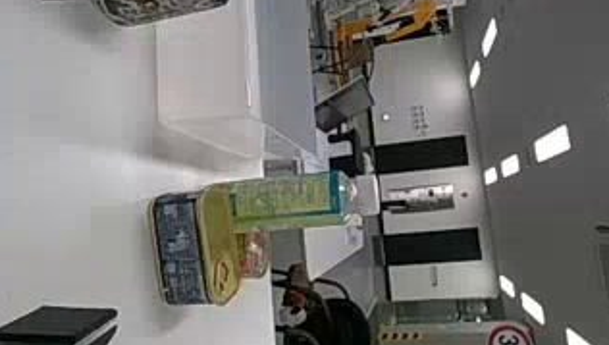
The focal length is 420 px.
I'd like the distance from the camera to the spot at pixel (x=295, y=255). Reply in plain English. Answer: From the lens, the spot at pixel (x=295, y=255) is about 3.214 meters away.
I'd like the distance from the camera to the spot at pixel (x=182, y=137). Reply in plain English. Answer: From the lens, the spot at pixel (x=182, y=137) is about 0.413 meters away.
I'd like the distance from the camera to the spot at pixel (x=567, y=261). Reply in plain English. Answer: From the lens, the spot at pixel (x=567, y=261) is about 4.714 meters away.
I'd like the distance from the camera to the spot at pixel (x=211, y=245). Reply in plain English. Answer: From the lens, the spot at pixel (x=211, y=245) is about 0.351 meters away.
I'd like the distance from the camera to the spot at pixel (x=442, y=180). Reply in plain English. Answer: From the lens, the spot at pixel (x=442, y=180) is about 6.985 meters away.
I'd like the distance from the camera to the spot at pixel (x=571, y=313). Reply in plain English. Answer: From the lens, the spot at pixel (x=571, y=313) is about 4.745 meters away.
